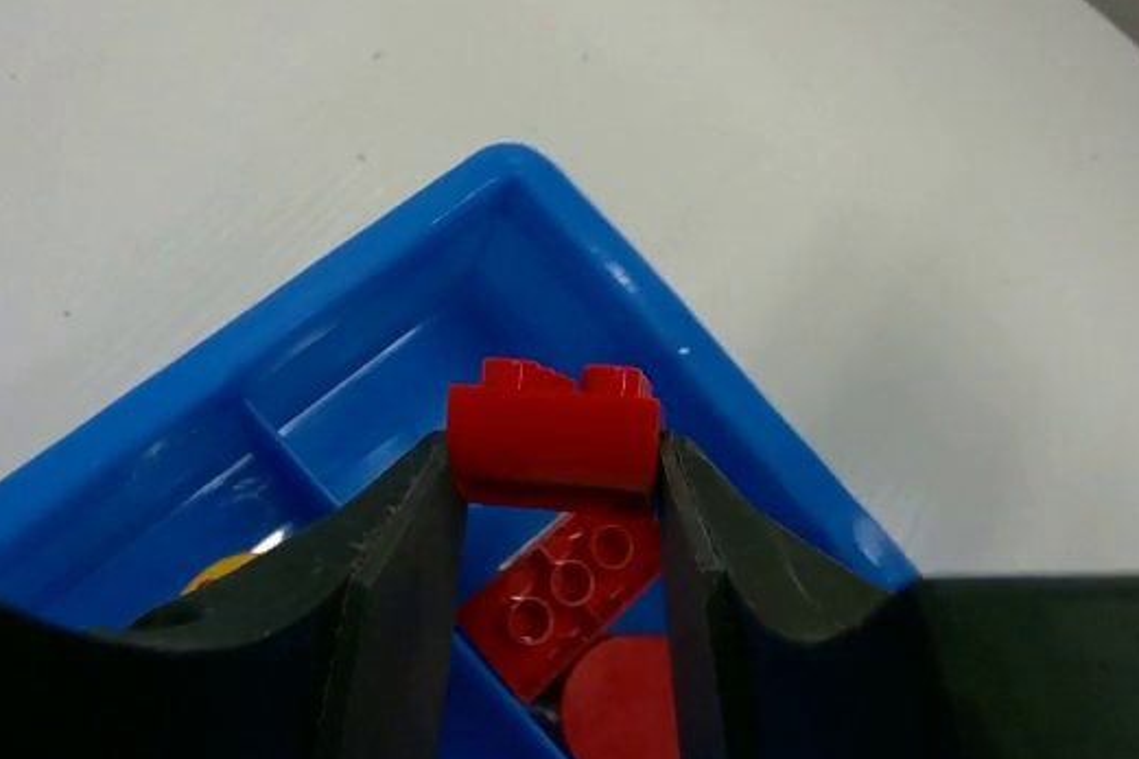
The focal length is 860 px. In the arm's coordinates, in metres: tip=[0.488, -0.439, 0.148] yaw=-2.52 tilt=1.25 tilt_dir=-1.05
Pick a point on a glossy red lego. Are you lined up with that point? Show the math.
Glossy red lego: pixel (534, 620)
Going straight down, the gripper lands at: (559, 453)
Error right in the image ≈ 0.017 m, ignoring height (the point only appears left of the landing spot because of the viewpoint)
Error up in the image ≈ -0.022 m
Image right, in the arm's axes = (cos(yaw), sin(yaw)) = (cos(-2.52), sin(-2.52)) = (-0.813, -0.582)
Image up, in the arm's axes = (-sin(yaw), cos(yaw)) = (0.582, -0.813)
Move = error right · image right + error up · image up = 0.017 · (-0.813, -0.582) + (-0.022) · (0.582, -0.813) = (-0.027, 0.008) m
Target = tip + move = (0.488, -0.439) + (-0.027, 0.008) = (0.461, -0.431) m
Distance to move = √((-0.027)² + 0.008²) = 0.028 m
Lined up (within 0.02 m)? 0.028 ≥ 0.02, so no
